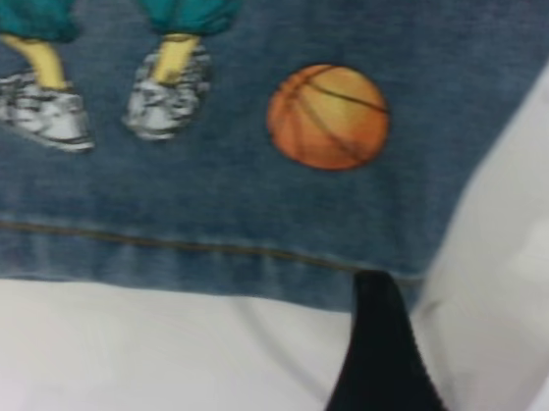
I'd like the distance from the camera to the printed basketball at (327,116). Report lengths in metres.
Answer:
0.153 m
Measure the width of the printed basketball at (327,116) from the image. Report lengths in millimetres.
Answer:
32 mm
